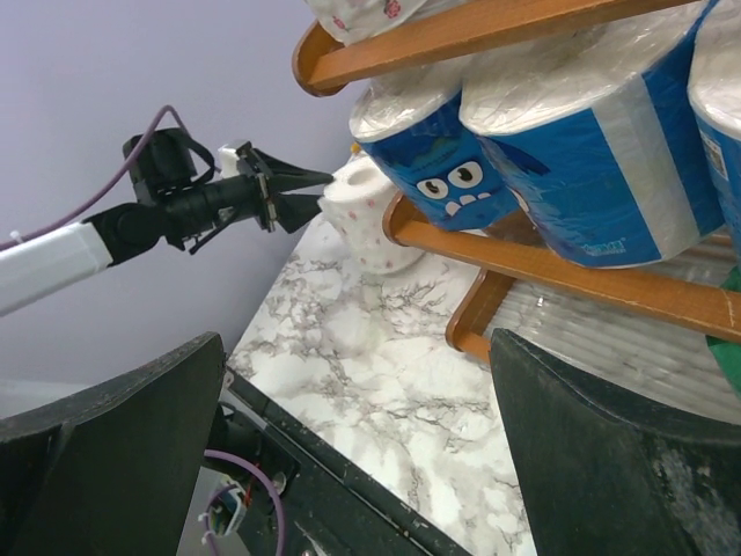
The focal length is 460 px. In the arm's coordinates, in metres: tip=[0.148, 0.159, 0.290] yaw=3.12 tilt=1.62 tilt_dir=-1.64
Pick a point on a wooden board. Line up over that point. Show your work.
Wooden board: at (477, 26)
Where the gripper would land: (633, 527)
Offset right in the picture ~ 0.077 m, ignoring height (the point only appears left of the landing spot because of the viewpoint)
Offset up in the picture ~ 0.112 m
Picture right, in the arm's axes = (cos(yaw), sin(yaw)) = (cos(3.12), sin(3.12)) = (-1.000, 0.022)
Picture up, in the arm's axes = (-sin(yaw), cos(yaw)) = (-0.022, -1.000)
Move = offset right * picture right + offset up * picture up = 0.077 * (-1.000, 0.022) + 0.112 * (-0.022, -1.000) = (-0.079, -0.110) m
New position = tip + move = (0.148, 0.159) + (-0.079, -0.110) = (0.069, 0.049) m
Distance to move = sqrt((-0.079)**2 + (-0.110)**2) = 0.135 m
Lined up already (within 0.02 m)? 0.135 >= 0.02, so no
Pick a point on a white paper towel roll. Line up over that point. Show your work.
White paper towel roll: at (356, 199)
Where the gripper would land: (633, 527)
Offset right in the picture ~ -0.137 m
Offset up in the picture ~ 0.348 m
Picture right, in the arm's axes = (cos(yaw), sin(yaw)) = (cos(3.12), sin(3.12)) = (-1.000, 0.022)
Picture up, in the arm's axes = (-sin(yaw), cos(yaw)) = (-0.022, -1.000)
Move = offset right * picture right + offset up * picture up = -0.137 * (-1.000, 0.022) + 0.348 * (-0.022, -1.000) = (0.129, -0.351) m
New position = tip + move = (0.148, 0.159) + (0.129, -0.351) = (0.277, -0.192) m
Distance to move = sqrt(0.129**2 + (-0.351)**2) = 0.374 m
Lined up already (within 0.02 m)? 0.374 >= 0.02, so no
